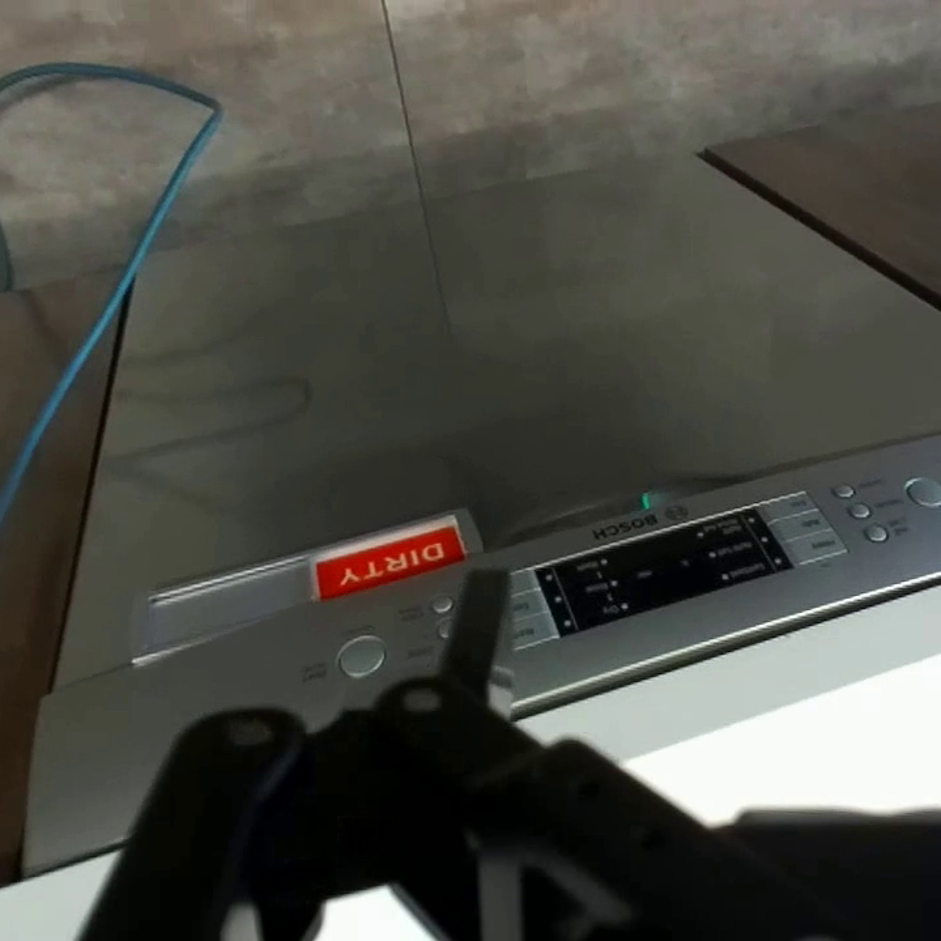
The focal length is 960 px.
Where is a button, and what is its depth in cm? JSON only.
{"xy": [363, 651], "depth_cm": 44.6}
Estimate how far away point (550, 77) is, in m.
1.051
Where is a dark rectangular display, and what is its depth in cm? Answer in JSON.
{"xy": [672, 566], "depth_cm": 47.4}
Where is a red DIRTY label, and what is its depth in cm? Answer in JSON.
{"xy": [428, 550], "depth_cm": 50.9}
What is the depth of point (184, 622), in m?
0.484
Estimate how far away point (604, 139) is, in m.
1.105
